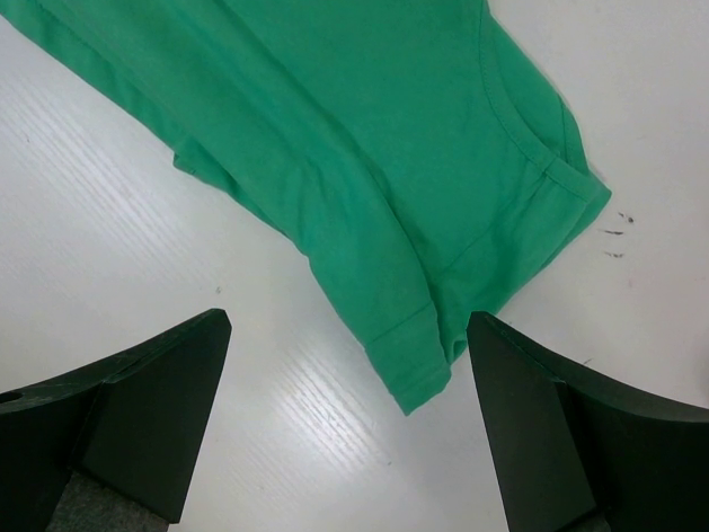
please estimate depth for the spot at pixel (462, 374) 28.0 centimeters
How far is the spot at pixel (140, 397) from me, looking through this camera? 9.4 centimeters
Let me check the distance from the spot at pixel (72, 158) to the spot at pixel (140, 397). 21.5 centimeters
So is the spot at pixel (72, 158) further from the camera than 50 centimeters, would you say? no
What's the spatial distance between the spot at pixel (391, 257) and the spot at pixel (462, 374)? 10.3 centimeters
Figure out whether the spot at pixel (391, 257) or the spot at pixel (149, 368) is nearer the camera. the spot at pixel (149, 368)
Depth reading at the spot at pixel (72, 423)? 7.2 centimeters
